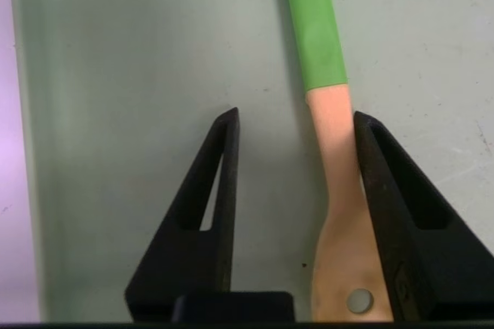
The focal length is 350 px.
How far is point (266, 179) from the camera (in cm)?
11.5
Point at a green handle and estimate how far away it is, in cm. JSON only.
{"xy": [312, 18], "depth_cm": 10.6}
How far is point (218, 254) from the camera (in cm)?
7.8
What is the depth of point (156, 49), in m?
0.116
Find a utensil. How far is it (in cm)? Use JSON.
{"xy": [335, 154], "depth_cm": 11.4}
